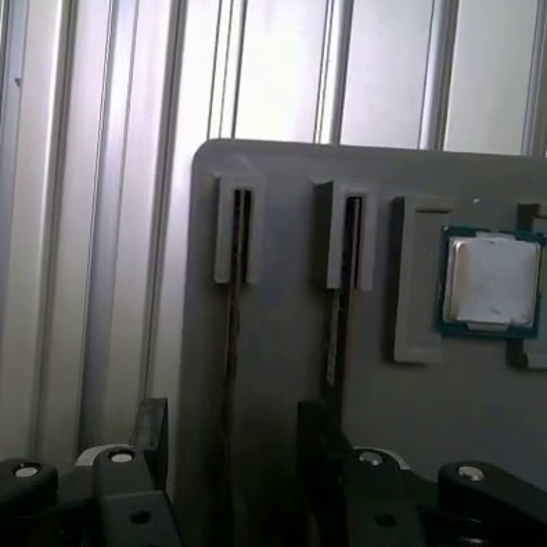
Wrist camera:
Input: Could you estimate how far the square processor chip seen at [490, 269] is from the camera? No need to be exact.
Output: The depth is 18 cm.
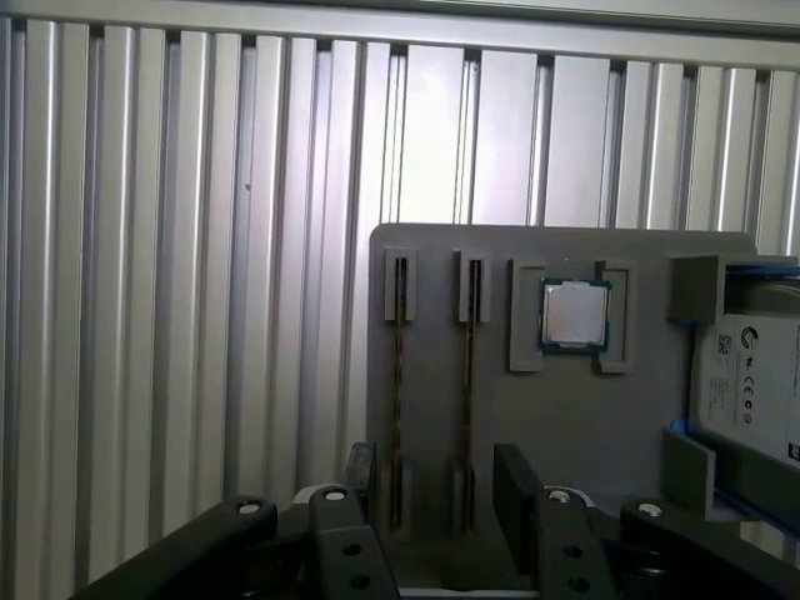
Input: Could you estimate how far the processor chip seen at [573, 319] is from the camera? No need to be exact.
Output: The depth is 25 cm.
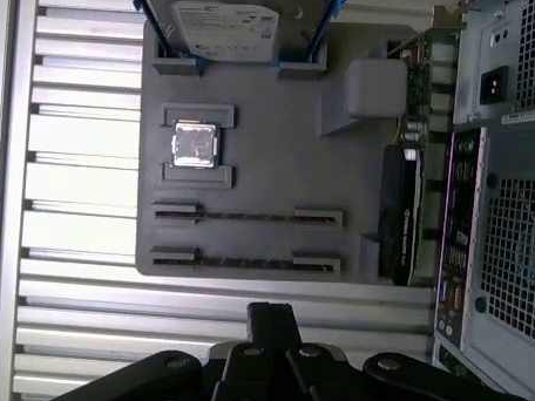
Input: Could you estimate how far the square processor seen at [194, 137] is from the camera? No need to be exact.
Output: The depth is 36 cm.
